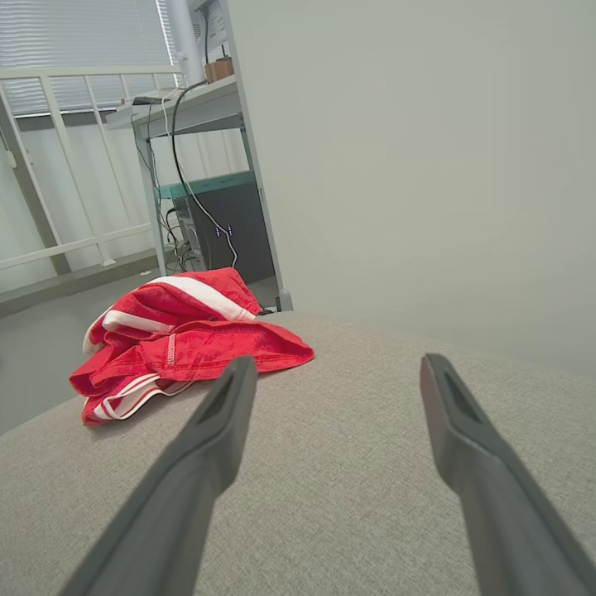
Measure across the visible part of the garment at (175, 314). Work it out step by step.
Real size ~ 11.8 cm
Opposite edges: (164, 277), (196, 380)
Size in pixels = sqrt((196 - 164)**2 + (380 - 277)**2) = 108 px
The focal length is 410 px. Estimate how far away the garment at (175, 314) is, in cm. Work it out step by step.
Distance from the camera = focal length * real size / size in pixels = 410 * 11.8 / 108 = 44.8 cm
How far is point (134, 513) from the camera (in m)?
0.061
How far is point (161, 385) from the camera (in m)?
0.401
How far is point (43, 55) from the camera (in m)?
2.168
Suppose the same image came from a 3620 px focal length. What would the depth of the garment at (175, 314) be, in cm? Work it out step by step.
Distance from the camera = focal length * real size / size in pixels = 3620 * 11.8 / 108 = 395.5 cm
